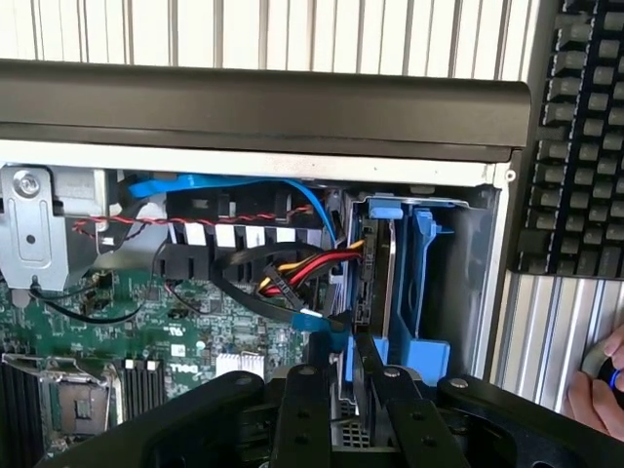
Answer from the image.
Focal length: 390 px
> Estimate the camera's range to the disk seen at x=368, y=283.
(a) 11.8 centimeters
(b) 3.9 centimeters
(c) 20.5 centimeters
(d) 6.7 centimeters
(c)
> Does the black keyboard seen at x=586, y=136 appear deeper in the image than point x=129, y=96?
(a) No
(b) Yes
(b)
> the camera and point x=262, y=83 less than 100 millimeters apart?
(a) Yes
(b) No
(b)
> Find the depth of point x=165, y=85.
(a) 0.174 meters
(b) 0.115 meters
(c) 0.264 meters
(a)
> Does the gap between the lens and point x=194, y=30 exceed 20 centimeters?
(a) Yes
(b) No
(a)
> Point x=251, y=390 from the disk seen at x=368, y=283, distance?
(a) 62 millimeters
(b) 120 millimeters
(b)
